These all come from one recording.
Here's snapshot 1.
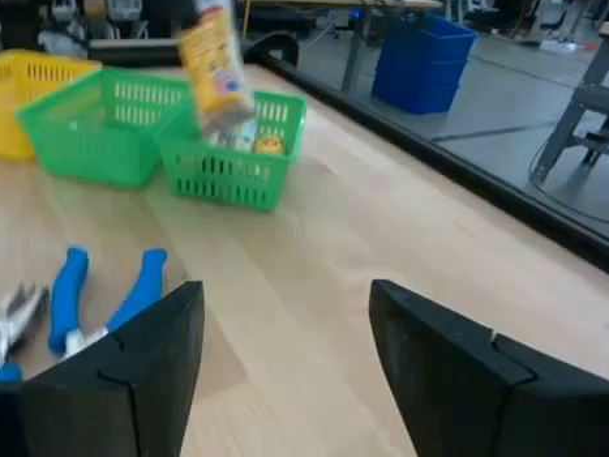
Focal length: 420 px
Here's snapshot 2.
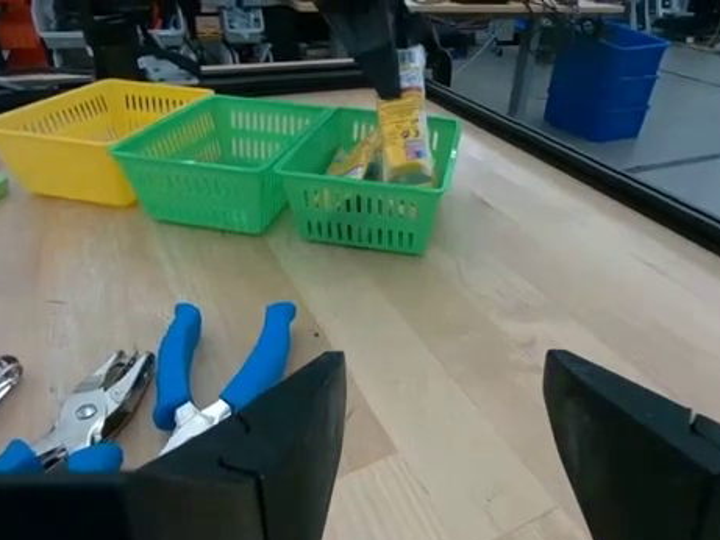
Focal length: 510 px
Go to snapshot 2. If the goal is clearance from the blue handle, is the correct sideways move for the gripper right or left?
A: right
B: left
A
